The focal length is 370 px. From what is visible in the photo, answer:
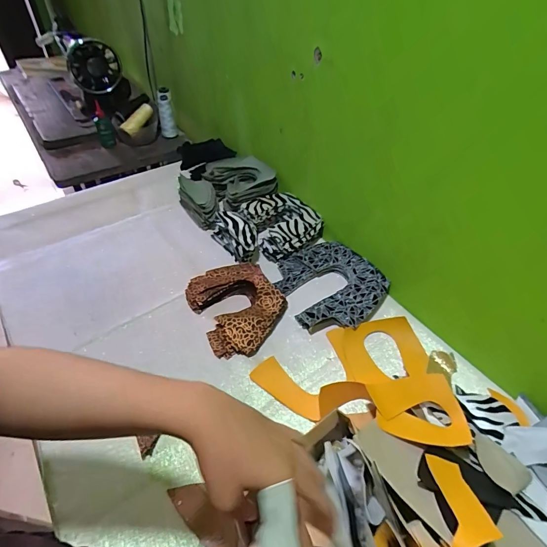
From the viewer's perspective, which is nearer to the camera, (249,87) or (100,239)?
(100,239)

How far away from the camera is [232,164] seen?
0.901 metres

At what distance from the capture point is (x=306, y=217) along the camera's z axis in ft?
2.555

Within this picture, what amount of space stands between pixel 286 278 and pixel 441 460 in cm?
38.5

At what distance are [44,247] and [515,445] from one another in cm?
89.6

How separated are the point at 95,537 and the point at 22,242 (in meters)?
0.600

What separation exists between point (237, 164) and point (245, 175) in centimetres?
3.3

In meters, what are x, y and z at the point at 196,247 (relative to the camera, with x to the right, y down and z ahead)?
(-0.164, -0.055, 0.787)

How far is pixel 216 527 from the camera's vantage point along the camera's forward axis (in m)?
0.439

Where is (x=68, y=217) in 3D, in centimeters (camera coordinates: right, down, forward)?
(-46.3, -12.5, 83.7)

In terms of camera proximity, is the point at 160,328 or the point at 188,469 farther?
the point at 160,328

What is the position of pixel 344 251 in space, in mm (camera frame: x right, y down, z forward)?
(142, -44, 741)

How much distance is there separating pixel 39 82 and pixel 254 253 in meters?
1.243

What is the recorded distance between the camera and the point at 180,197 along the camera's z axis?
2.847 feet

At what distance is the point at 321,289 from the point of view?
2.318 feet

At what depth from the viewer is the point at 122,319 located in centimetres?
65.7

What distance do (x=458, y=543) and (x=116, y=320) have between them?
0.573 m

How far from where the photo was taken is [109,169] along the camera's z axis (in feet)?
3.295

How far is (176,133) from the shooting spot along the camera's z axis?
113.8cm

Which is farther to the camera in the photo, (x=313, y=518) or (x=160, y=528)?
(x=160, y=528)

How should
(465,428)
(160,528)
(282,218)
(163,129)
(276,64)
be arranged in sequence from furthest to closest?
1. (163,129)
2. (276,64)
3. (282,218)
4. (465,428)
5. (160,528)

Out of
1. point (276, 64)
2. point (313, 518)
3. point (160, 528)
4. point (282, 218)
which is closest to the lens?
point (313, 518)

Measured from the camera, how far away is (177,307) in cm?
67.6
